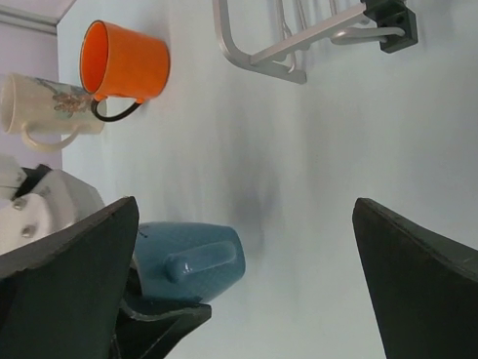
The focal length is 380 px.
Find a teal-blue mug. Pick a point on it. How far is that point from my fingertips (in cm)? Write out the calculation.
Where the fingertips would meet: pixel (245, 205), depth ≈ 14.9 cm
Teal-blue mug: pixel (186, 261), depth ≈ 26.4 cm
Ahead = object depth - fingertip depth = 26.4 - 14.9 = 11.5 cm
Right of the fingertips ≈ -4.1 cm
Down from the fingertips ≈ 5.2 cm
Straight-line distance = sqrt(ahead^2 + right^2 + down^2) = sqrt(11.5^2 + (-4.1)^2 + 5.2^2) = 13.3 cm
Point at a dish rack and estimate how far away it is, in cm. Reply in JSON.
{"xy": [381, 6], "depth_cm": 21.4}
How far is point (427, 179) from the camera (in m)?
0.262
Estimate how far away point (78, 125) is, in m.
0.600
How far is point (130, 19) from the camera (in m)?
0.579
